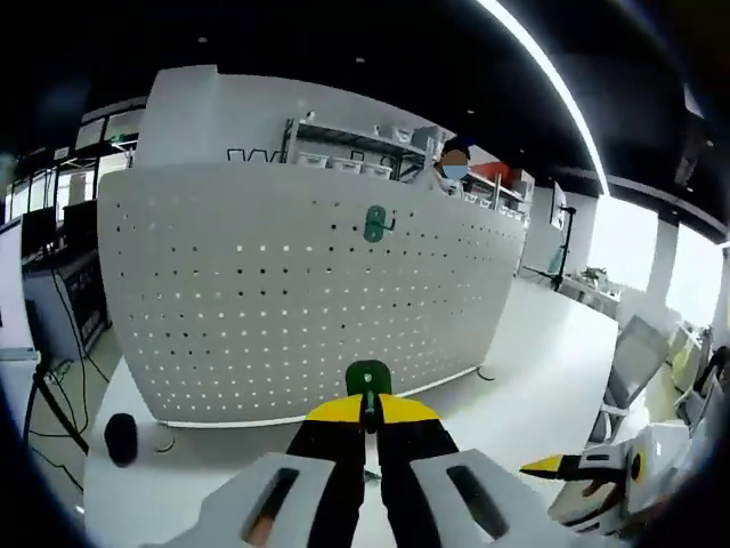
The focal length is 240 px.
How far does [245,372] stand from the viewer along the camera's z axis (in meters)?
0.274

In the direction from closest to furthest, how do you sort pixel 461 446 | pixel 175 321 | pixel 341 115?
pixel 175 321 → pixel 461 446 → pixel 341 115

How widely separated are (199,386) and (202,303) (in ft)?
0.425

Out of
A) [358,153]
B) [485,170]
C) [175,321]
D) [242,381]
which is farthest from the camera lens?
[485,170]

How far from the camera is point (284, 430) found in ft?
1.027

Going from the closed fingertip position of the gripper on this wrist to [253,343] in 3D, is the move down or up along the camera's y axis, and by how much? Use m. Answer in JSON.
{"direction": "down", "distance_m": 0.024}

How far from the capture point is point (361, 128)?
2.529 metres

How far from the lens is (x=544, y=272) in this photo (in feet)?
5.378

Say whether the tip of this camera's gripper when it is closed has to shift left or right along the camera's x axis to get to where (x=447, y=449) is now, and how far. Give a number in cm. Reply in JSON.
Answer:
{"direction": "right", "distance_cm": 2.7}

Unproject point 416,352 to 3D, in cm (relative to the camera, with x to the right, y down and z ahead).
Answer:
(8.6, 12.2, 40.3)

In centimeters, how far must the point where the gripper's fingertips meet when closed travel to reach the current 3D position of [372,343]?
22.8

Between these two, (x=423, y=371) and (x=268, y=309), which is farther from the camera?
(x=423, y=371)

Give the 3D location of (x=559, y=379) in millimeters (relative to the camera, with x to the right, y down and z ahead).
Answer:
(543, 275, 479)

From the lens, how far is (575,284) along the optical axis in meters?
2.230

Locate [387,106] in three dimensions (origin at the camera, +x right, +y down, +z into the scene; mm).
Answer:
(259, -2283, 2540)

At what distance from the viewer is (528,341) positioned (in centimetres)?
68.6

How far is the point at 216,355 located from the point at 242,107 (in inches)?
108.73

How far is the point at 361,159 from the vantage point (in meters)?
2.811

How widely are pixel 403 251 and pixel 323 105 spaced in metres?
2.813

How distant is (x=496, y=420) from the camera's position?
367 mm

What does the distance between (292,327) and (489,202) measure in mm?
3662

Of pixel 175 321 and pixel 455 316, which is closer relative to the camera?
pixel 175 321

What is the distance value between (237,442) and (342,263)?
31.3 cm

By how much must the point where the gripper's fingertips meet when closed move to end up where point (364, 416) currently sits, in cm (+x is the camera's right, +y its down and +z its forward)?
(0.1, 0.9, -2.9)

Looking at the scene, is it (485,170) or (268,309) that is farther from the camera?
(485,170)

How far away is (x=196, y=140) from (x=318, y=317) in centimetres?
268.3

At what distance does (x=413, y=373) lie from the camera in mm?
422
